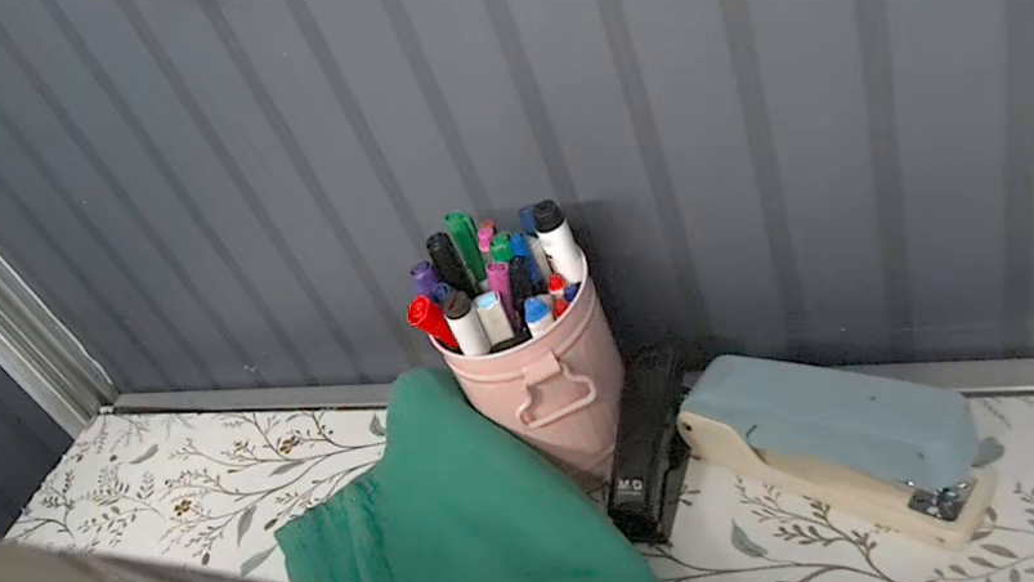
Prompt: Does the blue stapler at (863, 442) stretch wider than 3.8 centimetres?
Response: yes

